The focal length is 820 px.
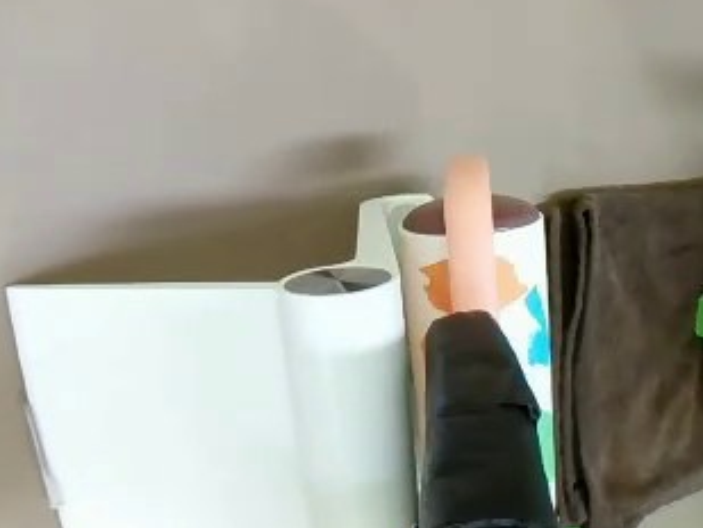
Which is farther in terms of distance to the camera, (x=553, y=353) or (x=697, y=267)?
(x=697, y=267)

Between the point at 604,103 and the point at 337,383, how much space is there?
0.21 m

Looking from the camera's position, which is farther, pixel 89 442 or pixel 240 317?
pixel 89 442

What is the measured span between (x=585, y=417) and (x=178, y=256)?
0.19 m

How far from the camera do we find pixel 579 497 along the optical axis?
33.6cm

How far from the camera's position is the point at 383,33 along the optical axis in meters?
0.26

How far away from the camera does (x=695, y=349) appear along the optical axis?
369 mm

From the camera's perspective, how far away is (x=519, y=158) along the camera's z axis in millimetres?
301

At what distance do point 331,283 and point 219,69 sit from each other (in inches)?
3.88

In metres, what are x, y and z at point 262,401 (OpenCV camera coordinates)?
(-0.021, 0.031, 0.184)

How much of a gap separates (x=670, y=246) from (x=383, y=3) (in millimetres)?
174

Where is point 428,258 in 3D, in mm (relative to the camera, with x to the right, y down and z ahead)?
(17, -1, 186)

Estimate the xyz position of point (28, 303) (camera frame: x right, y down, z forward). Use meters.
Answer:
(-0.085, 0.008, 0.206)

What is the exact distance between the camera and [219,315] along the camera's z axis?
18.4 cm

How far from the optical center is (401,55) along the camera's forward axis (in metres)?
0.27

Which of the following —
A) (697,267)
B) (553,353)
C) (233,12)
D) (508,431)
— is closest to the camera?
(508,431)

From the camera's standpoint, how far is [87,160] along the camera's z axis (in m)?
0.22

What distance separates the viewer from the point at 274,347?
0.588ft

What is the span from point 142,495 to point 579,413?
0.629ft

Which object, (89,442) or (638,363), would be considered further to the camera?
(638,363)

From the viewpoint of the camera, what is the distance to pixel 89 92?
21.4cm

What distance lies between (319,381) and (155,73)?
109 mm

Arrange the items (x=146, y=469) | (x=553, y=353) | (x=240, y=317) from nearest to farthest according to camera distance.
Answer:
(x=240, y=317) < (x=146, y=469) < (x=553, y=353)
